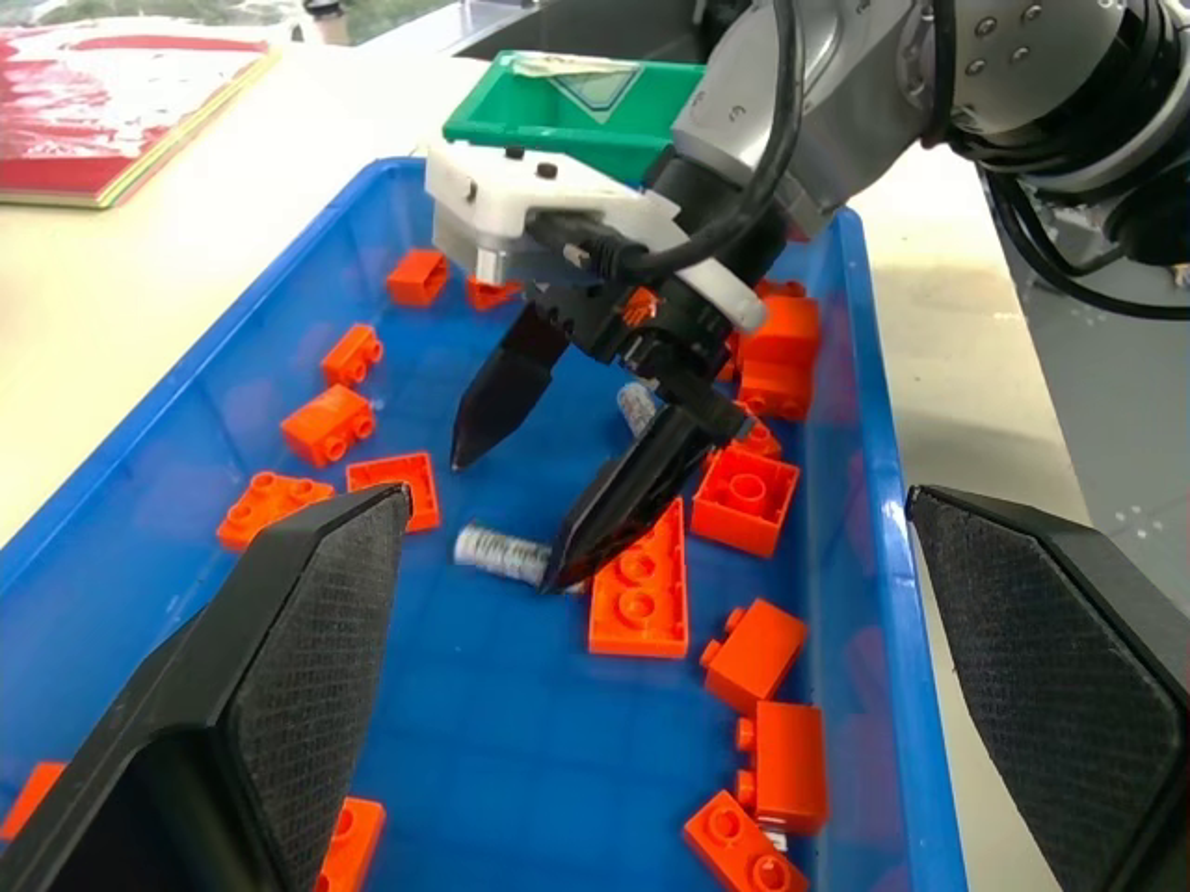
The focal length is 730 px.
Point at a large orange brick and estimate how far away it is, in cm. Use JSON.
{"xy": [640, 593], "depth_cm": 22.8}
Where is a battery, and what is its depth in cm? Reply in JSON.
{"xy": [497, 552], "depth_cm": 24.5}
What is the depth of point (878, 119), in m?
0.204
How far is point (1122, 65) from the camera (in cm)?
20.8
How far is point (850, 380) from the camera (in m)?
0.248
